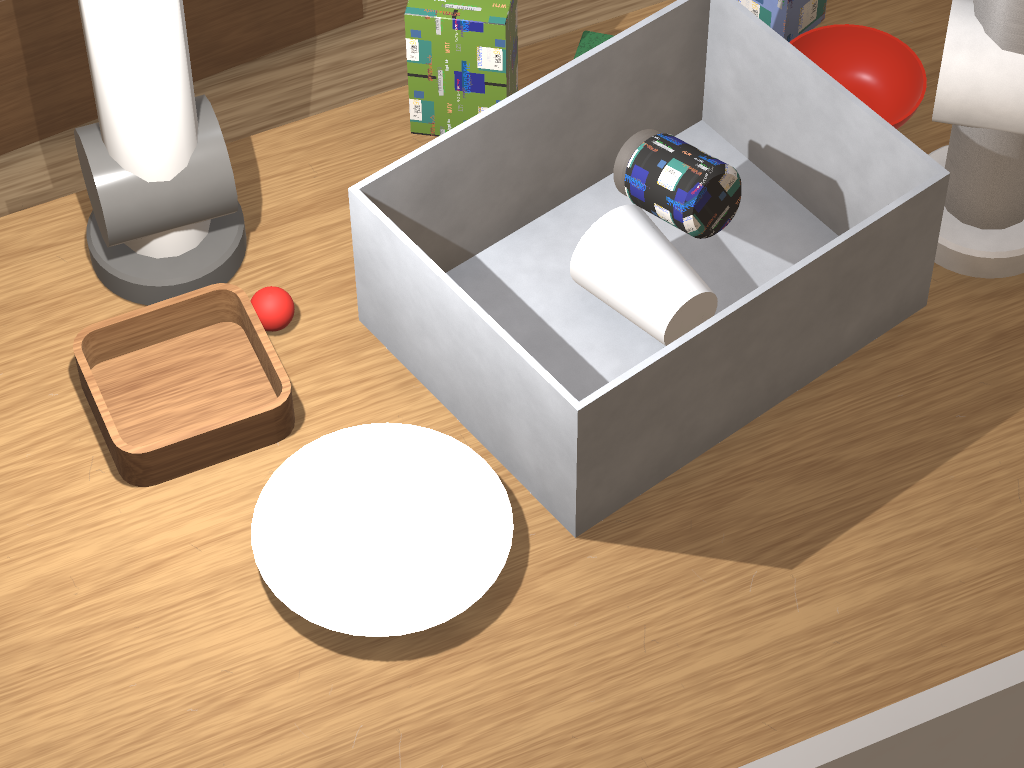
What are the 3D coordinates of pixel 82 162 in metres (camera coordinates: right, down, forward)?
(-0.373, -0.192, 2.268)

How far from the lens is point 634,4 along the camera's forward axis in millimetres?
3525

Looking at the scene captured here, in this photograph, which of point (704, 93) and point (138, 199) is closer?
point (138, 199)

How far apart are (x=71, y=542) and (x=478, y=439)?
0.35 meters

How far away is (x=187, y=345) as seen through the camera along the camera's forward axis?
2.27m

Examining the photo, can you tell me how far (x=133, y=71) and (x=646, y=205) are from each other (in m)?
0.46

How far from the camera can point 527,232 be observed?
7.719 feet

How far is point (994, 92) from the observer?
2.17 m

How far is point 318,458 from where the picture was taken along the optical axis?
7.144 ft

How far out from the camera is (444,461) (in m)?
2.18

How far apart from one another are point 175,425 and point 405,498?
0.698 ft

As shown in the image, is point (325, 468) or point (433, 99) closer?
point (325, 468)

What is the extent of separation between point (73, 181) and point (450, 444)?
129.4cm

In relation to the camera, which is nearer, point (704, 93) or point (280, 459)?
point (280, 459)

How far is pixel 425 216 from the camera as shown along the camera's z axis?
7.374 ft

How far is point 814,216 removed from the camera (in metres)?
2.36

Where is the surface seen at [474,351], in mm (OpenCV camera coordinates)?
(-30, -26, 2119)
